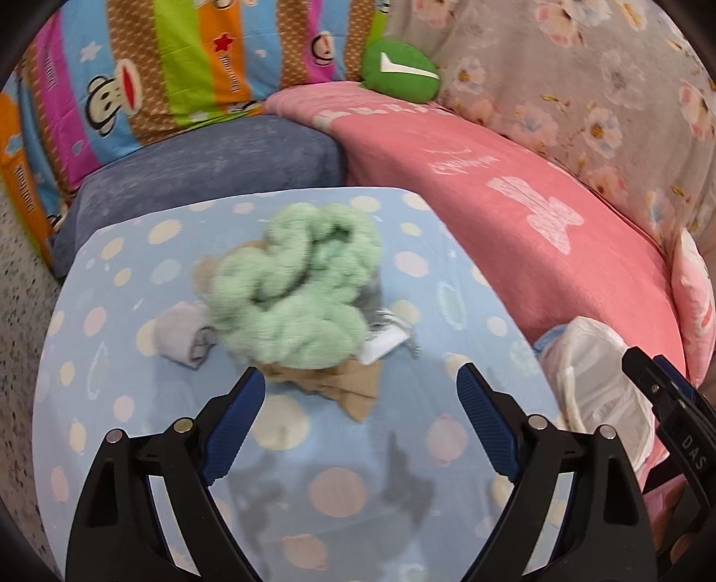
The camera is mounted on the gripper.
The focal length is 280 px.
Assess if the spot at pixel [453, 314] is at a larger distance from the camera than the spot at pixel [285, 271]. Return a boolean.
True
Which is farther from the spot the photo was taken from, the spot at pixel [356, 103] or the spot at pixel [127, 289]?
spot at pixel [356, 103]
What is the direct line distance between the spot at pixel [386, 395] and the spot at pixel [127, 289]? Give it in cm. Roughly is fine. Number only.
36
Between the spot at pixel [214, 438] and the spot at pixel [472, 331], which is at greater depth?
spot at pixel [472, 331]
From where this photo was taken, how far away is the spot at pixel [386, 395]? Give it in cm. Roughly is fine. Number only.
25
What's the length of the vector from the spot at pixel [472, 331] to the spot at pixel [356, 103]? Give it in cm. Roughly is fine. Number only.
81
